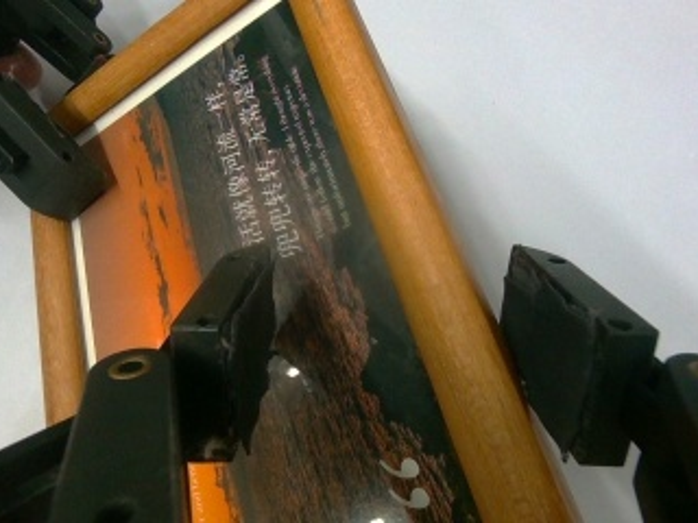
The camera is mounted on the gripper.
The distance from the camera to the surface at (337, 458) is 3.4in.
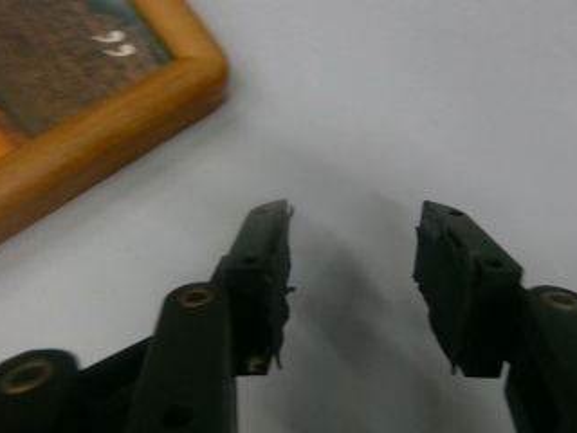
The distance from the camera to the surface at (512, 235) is 5.2in.
